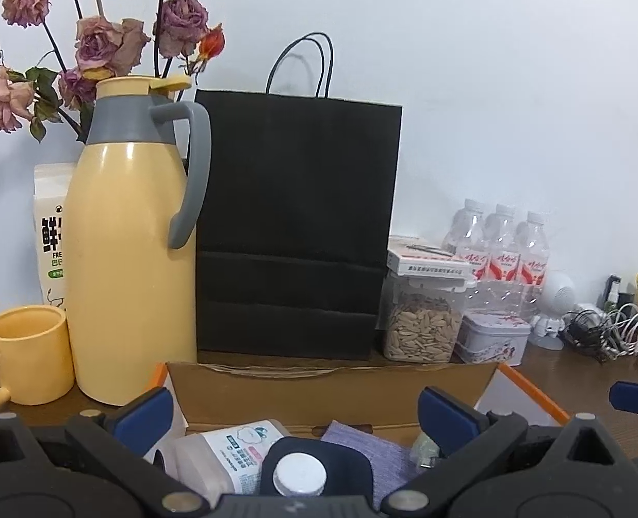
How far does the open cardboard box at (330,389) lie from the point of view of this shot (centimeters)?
It's roughly 32.3 centimeters from the lens.

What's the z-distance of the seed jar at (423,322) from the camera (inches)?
The seed jar at (423,322) sits about 19.1 inches away.

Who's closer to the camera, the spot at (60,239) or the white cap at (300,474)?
The white cap at (300,474).

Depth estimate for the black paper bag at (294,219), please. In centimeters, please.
About 46.1 centimeters from the camera.

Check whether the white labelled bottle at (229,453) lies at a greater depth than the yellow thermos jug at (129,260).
no

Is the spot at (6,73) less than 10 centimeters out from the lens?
no

